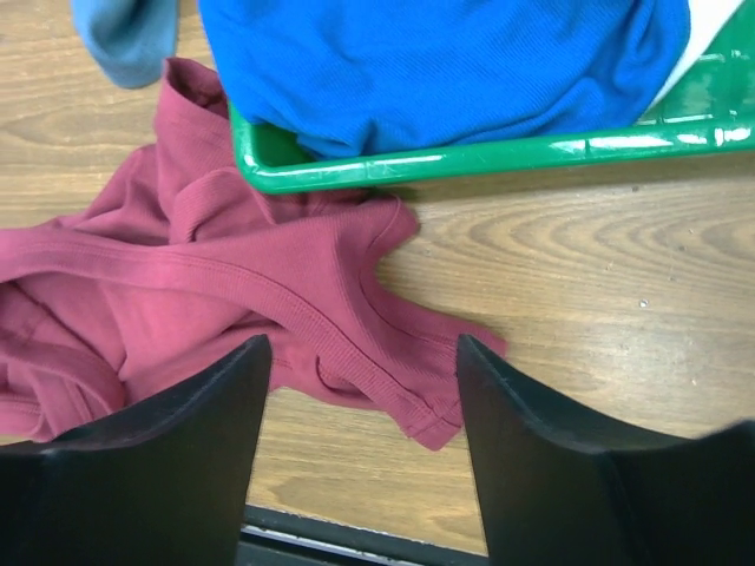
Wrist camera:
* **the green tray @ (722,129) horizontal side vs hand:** right
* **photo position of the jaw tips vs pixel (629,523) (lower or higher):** higher
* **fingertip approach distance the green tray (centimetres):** 5.8
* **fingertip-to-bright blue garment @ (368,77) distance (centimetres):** 11.8
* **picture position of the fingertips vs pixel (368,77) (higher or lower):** lower
